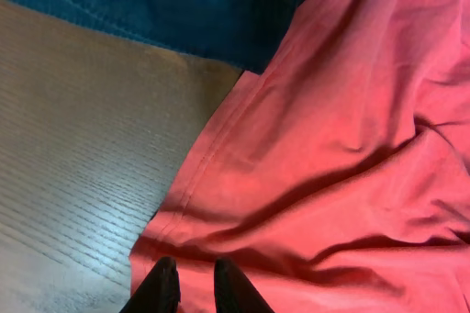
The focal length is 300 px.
What's the approach distance from the fingertips to the garment at column 330, row 187?
A. 27 cm
B. 14 cm
B
what sideways move puts the gripper in line with the garment at column 330, row 187?
A. 11 cm to the right
B. 11 cm to the left
A
